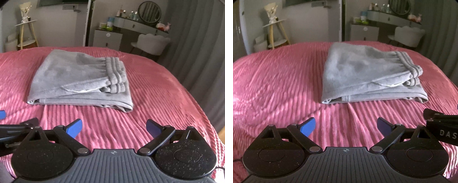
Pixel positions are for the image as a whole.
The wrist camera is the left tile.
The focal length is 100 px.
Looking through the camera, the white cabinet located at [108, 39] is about 140.0 cm away.
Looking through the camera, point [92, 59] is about 36.6 cm away.
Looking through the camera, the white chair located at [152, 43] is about 125.1 cm away.
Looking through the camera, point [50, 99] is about 26.0 cm away.
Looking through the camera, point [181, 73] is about 120.0 cm away.
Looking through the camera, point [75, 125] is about 10.5 cm away.
